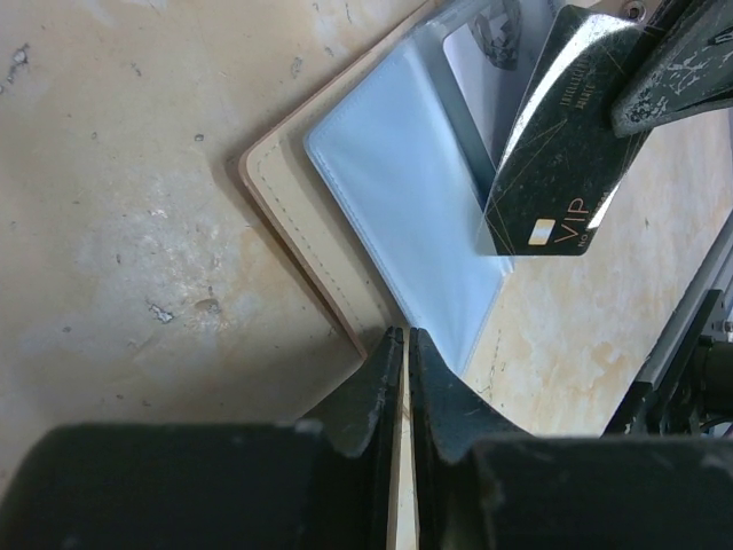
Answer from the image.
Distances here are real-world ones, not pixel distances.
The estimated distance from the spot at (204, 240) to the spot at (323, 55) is 6 centimeters.
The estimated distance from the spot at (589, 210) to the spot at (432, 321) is 8 centimeters.
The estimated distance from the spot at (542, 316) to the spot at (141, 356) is 17 centimeters.
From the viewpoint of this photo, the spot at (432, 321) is 16 centimeters away.
